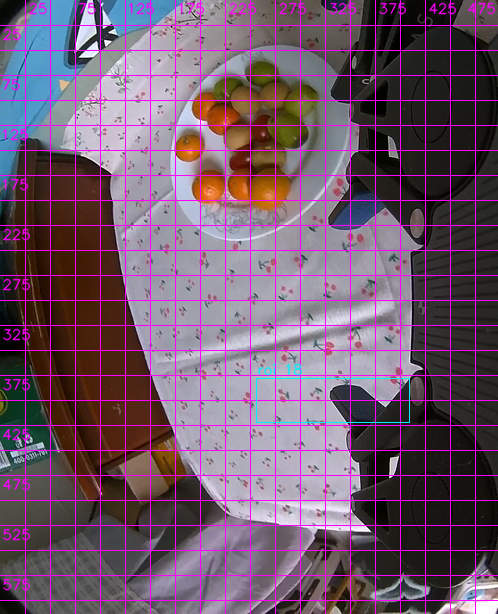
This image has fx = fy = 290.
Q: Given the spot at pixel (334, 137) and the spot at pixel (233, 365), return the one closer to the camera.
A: The spot at pixel (334, 137).
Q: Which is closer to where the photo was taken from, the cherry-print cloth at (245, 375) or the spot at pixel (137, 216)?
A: The cherry-print cloth at (245, 375).
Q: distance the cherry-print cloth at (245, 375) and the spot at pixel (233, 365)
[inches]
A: Around 0.7 in.
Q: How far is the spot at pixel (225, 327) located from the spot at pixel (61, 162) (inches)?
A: Around 14.2 in.
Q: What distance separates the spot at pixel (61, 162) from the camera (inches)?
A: Around 12.3 in.
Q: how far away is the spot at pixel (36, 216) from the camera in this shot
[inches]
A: Around 10.8 in.
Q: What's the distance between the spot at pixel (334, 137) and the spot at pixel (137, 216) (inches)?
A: Around 11.0 in.
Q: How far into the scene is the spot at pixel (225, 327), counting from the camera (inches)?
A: Around 11.5 in.
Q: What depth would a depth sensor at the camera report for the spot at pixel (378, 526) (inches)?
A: Around 2.6 in.
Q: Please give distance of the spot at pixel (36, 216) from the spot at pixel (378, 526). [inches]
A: Around 17.3 in.
